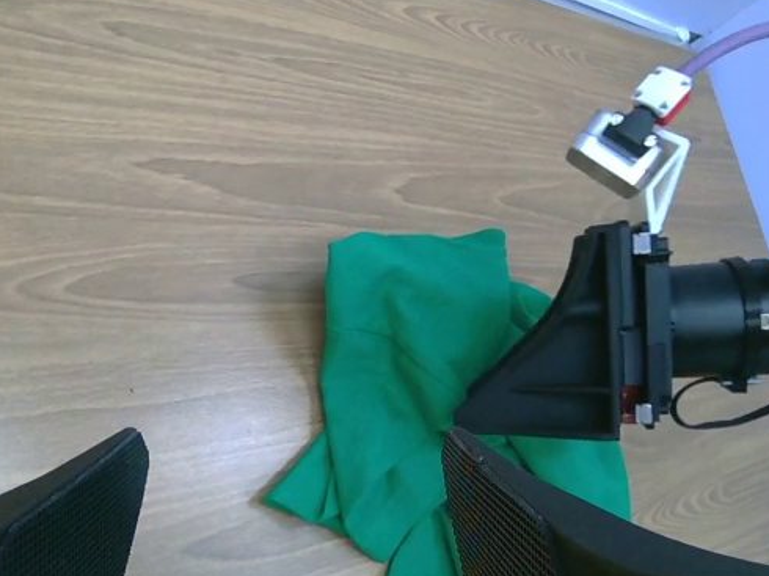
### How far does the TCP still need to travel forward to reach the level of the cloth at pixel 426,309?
Still 16 cm.

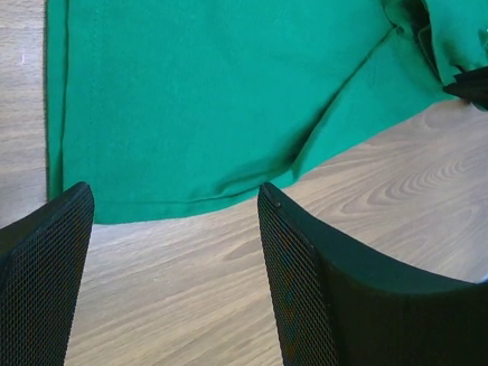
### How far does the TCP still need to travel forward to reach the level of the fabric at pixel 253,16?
Still 17 cm.

